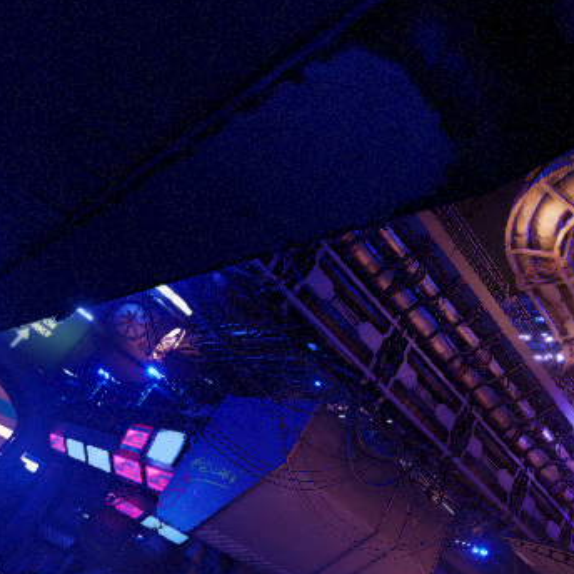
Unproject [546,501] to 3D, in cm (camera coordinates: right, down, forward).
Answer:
(1285, 1060, 2408)

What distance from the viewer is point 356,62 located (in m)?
0.39

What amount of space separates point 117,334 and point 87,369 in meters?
3.73

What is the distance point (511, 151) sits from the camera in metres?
0.38

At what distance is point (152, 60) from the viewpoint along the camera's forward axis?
615 mm

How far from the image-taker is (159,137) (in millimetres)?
720

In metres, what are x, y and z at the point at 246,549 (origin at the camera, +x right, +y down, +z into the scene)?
(-1.53, 10.66, 21.38)

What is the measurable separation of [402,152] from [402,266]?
17579 millimetres

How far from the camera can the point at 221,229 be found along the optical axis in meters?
0.68

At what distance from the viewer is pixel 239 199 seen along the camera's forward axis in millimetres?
607

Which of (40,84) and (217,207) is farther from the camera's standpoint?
(40,84)

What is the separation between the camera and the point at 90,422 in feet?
130

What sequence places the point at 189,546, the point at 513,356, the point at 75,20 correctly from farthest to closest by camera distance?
the point at 189,546 > the point at 513,356 > the point at 75,20

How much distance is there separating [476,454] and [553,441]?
14.9 feet

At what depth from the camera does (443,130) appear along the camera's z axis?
1.28 ft

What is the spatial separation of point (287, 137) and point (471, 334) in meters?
20.8

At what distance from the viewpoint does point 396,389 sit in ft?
62.4

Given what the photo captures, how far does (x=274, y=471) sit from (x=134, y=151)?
1999 cm

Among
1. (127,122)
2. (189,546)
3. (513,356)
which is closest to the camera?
(127,122)

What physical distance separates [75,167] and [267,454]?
814 inches

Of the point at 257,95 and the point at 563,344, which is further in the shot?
the point at 563,344

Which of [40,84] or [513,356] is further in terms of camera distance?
[513,356]

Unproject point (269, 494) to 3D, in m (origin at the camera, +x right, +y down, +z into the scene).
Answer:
(-0.55, 7.92, 20.10)
